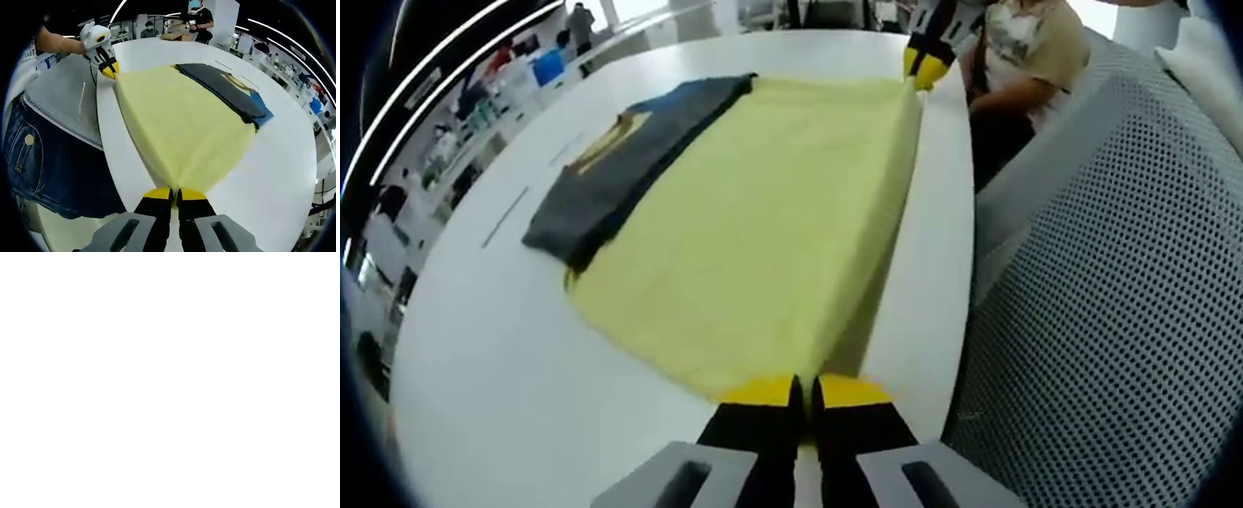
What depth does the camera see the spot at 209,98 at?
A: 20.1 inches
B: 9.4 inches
B
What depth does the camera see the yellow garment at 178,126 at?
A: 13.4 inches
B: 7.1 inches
B
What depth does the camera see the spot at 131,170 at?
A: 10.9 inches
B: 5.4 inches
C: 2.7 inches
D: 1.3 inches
B
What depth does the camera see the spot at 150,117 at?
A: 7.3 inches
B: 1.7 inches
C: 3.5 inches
A
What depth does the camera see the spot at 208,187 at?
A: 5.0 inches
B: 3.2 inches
A
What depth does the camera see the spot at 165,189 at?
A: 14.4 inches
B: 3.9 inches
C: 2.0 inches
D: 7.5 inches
B
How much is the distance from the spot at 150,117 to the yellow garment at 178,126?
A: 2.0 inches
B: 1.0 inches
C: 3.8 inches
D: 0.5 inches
A
